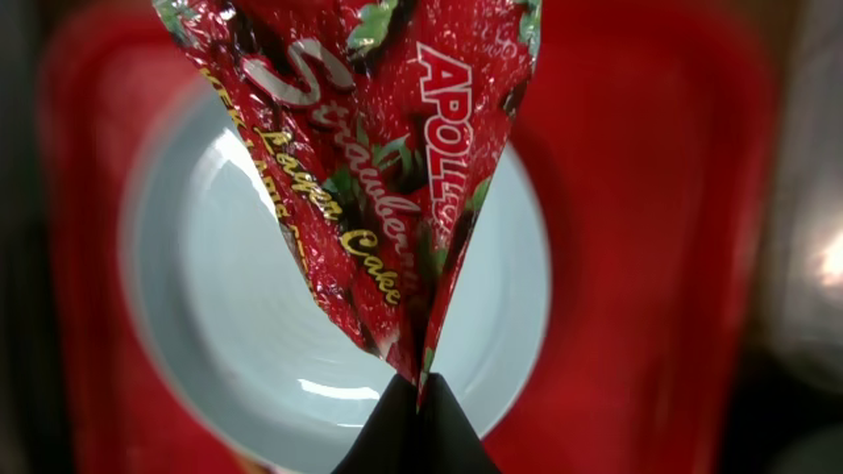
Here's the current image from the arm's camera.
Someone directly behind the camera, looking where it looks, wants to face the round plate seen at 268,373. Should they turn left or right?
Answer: left
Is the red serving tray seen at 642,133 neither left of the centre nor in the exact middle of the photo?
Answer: yes
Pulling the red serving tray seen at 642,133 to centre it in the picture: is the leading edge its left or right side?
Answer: left
